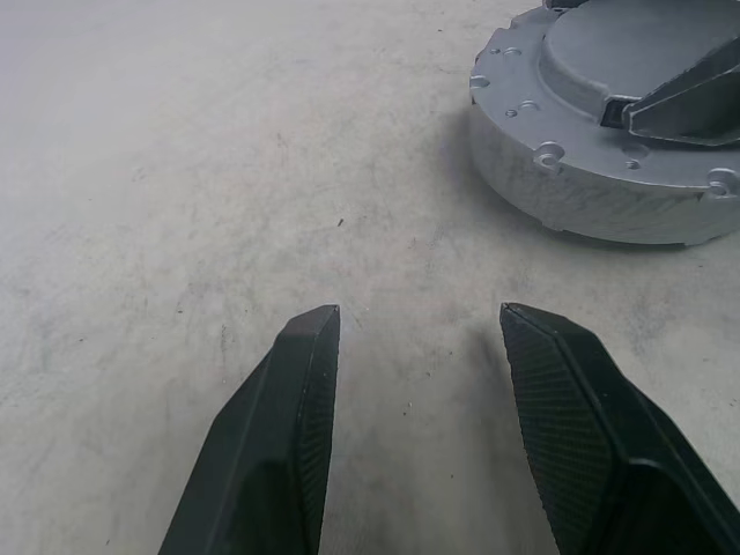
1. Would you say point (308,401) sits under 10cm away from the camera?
Yep
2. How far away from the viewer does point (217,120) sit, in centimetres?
Around 18.7cm.
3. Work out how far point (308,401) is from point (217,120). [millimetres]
They're about 155mm apart.
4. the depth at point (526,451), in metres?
Depth: 0.091m.
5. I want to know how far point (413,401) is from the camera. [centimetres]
Close to 10.3cm.
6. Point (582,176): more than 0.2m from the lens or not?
Nope
